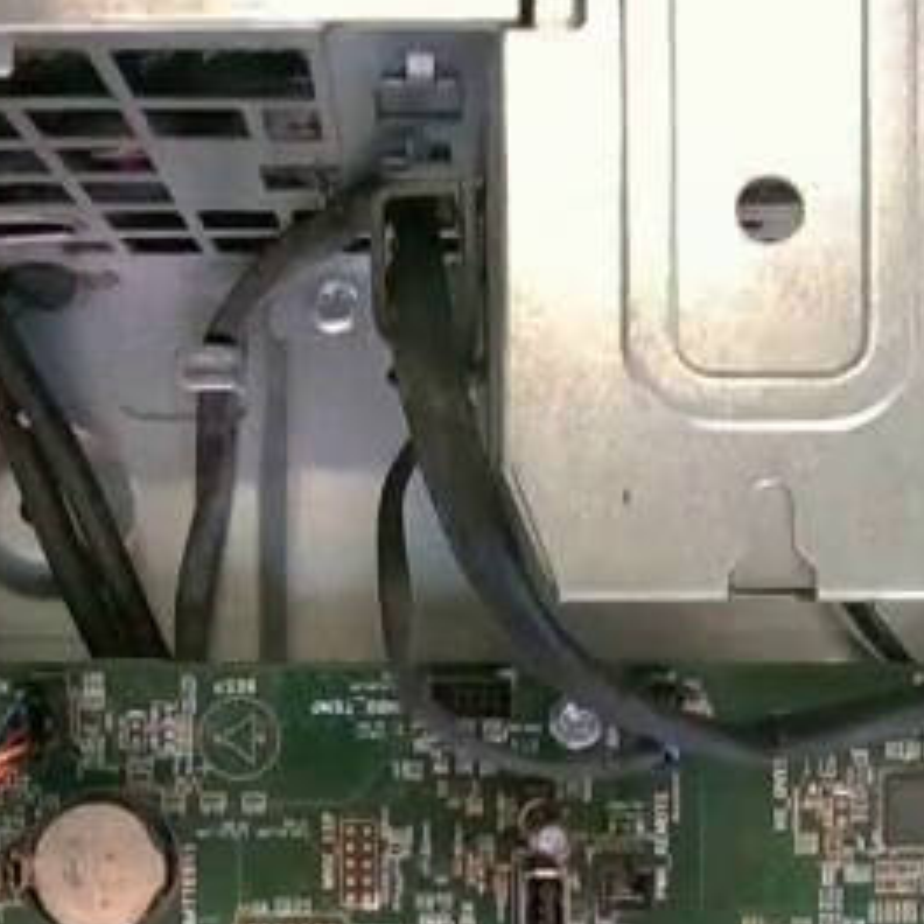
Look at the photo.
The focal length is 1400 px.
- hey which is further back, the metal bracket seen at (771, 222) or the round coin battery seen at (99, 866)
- The round coin battery is the more distant one.
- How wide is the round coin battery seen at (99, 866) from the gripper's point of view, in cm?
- 2.1 centimeters
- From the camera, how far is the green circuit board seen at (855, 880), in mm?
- Around 208 millimeters.
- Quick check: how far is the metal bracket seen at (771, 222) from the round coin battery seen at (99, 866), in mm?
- roughly 131 millimeters
